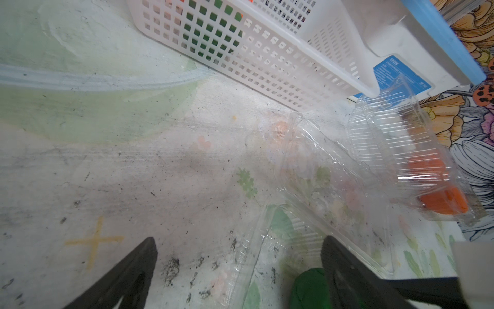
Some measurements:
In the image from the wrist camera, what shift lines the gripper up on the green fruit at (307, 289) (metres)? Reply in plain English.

Approximately 0.063 m right and 0.098 m down.

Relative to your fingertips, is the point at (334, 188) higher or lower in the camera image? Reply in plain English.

The point at (334, 188) is higher in the camera image.

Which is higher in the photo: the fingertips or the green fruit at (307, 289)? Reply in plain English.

In the photo, the fingertips appear higher than the green fruit at (307, 289).

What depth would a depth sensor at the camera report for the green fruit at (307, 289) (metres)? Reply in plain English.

About 0.166 m.

